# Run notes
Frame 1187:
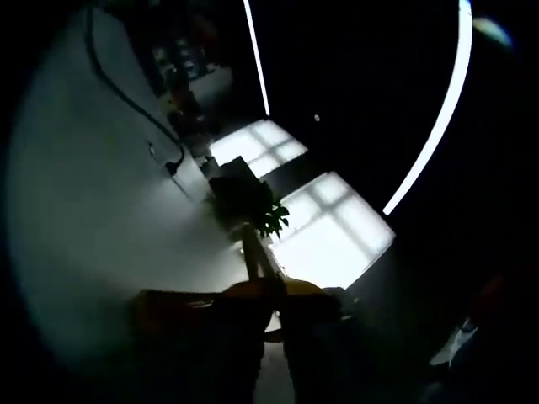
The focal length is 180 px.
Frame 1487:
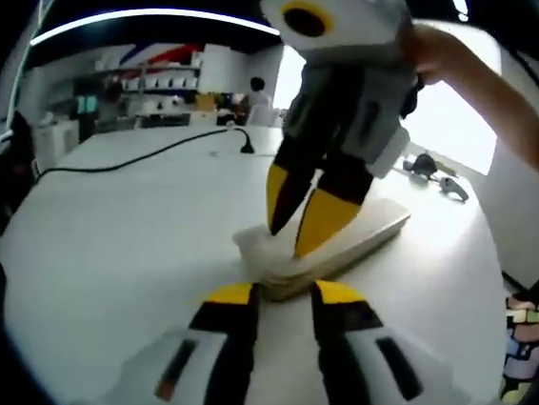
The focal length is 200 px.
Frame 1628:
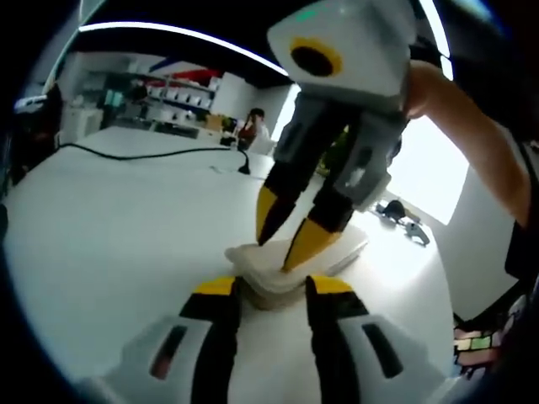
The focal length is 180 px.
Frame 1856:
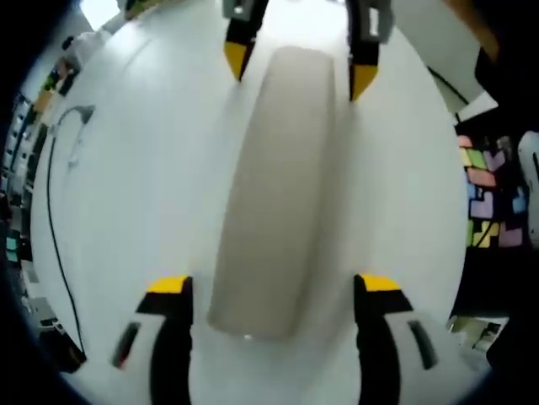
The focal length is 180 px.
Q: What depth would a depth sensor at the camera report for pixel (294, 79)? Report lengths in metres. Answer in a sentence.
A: Seen from the camera, pixel (294, 79) lies at a depth of 0.14m.
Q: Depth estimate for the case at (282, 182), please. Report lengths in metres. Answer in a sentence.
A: The camera is separated from the case at (282, 182) by 0.12m.
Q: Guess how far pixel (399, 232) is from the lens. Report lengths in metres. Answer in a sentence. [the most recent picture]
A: The depth at pixel (399, 232) is 0.12m.
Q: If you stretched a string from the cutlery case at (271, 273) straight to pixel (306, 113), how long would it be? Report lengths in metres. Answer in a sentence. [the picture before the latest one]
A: From the cutlery case at (271, 273) to pixel (306, 113) it is 0.12m.
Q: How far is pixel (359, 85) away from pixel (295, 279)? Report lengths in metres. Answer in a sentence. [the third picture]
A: Going straight from pixel (359, 85) to pixel (295, 279) covers 0.13m.
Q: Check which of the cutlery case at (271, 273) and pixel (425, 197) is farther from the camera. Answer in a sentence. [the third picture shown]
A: Between pixel (425, 197) and the cutlery case at (271, 273), the one that lies farther from the camera is pixel (425, 197).
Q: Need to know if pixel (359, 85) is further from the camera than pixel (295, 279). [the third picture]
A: no
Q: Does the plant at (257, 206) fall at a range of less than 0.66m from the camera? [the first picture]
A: no
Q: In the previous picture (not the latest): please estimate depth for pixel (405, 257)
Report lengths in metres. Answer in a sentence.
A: The depth of pixel (405, 257) is 0.31m.
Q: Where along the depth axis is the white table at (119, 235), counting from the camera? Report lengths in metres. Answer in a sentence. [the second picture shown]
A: Seen from the camera, the white table at (119, 235) lies at a depth of 0.15m.
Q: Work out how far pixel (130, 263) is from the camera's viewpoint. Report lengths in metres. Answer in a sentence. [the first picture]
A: The range from the camera to pixel (130, 263) is 0.11m.
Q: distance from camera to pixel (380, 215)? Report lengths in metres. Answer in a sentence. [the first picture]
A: From the lens, pixel (380, 215) is about 2.61m away.
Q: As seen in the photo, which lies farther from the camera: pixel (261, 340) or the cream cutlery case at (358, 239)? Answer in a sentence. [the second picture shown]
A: Measured from the camera, the farther of pixel (261, 340) and the cream cutlery case at (358, 239) is the cream cutlery case at (358, 239).
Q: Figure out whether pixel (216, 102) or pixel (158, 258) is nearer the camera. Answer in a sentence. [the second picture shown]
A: Of pixel (158, 258) and pixel (216, 102), the camera is closer to pixel (158, 258).
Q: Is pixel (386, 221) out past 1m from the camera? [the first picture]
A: yes
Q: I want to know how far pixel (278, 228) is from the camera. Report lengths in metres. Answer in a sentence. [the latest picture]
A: The distance from the camera to pixel (278, 228) comes out to 0.12m.
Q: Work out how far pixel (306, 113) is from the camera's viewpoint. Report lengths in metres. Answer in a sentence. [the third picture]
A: Pixel (306, 113) appears at a camera distance of 0.12m.
